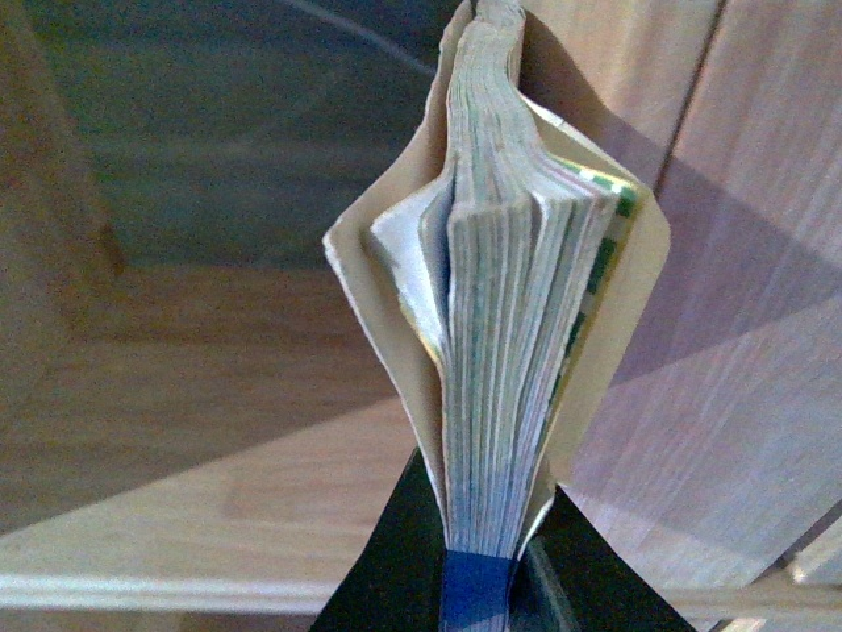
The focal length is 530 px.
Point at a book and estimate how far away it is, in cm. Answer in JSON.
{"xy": [497, 262], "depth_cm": 6.1}
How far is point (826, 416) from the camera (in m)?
0.194
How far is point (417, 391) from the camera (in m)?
0.072
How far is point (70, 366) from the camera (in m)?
0.379
